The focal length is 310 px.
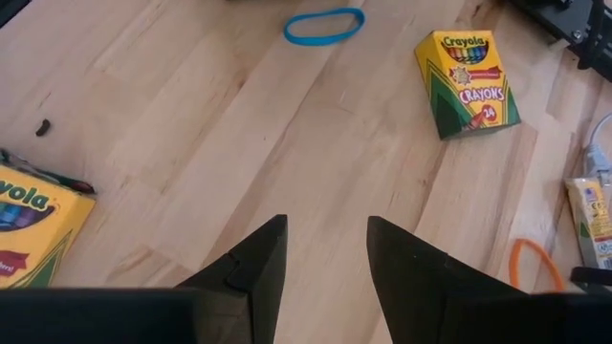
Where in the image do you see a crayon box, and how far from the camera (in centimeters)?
[467,81], 27.8 centimeters

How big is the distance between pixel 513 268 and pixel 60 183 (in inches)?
14.22

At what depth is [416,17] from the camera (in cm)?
31.0

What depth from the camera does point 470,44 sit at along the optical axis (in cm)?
28.9

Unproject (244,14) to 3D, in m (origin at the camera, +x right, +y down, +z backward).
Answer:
(-0.050, -0.133, -0.258)

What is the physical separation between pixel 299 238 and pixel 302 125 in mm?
90

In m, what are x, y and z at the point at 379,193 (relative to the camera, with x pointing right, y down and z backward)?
(0.063, 0.017, -0.261)

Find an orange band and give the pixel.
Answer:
[531, 263]

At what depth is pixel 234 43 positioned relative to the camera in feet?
0.822

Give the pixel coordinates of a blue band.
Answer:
(323, 25)

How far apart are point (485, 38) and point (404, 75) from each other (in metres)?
0.089

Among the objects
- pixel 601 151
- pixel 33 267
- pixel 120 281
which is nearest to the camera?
pixel 33 267

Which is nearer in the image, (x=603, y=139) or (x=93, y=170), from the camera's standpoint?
(x=93, y=170)

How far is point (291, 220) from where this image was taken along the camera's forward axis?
236mm

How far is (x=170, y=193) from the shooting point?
21.6 centimetres

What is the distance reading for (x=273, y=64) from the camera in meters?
0.256

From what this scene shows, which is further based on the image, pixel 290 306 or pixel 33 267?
pixel 290 306

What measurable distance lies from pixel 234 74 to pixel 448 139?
20.1cm

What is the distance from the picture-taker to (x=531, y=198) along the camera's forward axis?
308 mm

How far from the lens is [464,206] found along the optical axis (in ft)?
0.928
